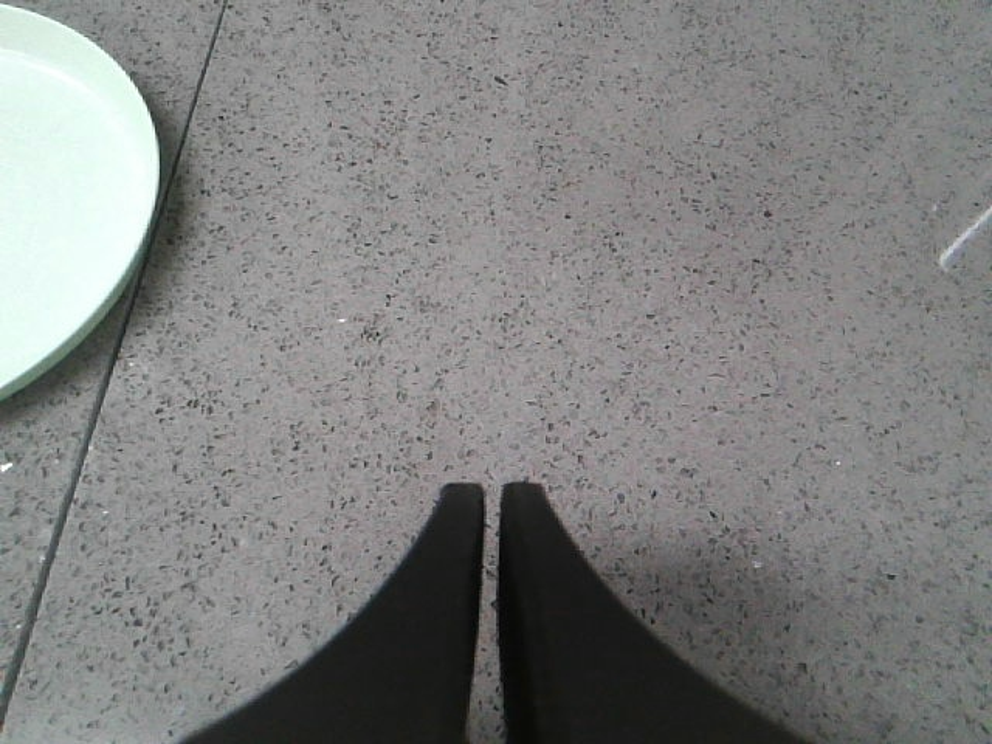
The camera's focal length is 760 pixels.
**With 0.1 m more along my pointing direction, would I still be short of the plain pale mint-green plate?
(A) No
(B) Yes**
(B) Yes

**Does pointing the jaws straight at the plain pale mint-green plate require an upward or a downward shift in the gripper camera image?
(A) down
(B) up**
(B) up

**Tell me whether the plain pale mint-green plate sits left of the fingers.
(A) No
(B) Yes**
(B) Yes

